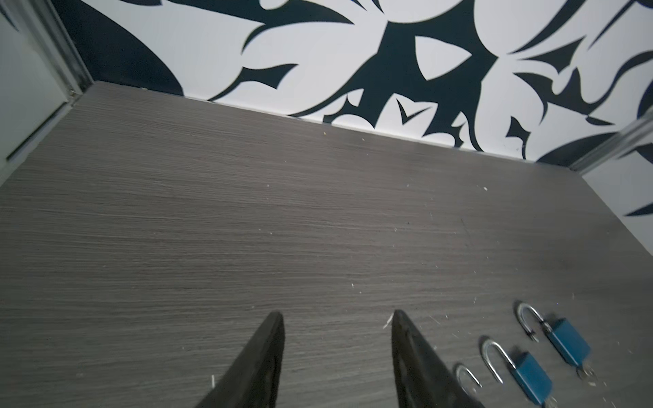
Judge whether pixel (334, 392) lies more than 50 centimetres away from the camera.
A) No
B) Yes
A)
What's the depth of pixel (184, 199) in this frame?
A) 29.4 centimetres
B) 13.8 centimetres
A)
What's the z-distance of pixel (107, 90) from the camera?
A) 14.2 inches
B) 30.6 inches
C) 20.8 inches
A)
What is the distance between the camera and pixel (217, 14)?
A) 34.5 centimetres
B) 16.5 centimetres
A)
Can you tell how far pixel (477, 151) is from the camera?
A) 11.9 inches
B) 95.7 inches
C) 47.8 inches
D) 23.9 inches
D)
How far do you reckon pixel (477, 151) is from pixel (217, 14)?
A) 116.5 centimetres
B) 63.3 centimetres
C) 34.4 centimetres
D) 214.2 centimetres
B)
